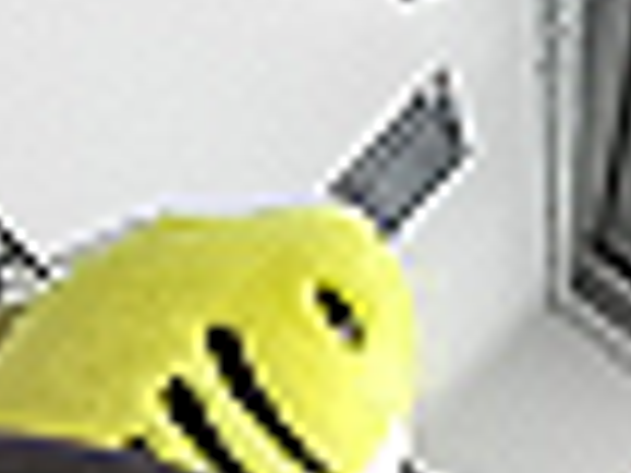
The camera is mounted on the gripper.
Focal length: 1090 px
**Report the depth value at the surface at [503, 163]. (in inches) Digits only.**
102.9

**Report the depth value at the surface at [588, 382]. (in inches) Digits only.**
182.4

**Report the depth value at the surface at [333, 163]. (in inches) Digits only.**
70.2

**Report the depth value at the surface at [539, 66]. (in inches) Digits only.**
90.9

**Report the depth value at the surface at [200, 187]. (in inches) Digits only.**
57.7

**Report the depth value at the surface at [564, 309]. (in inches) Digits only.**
184.2

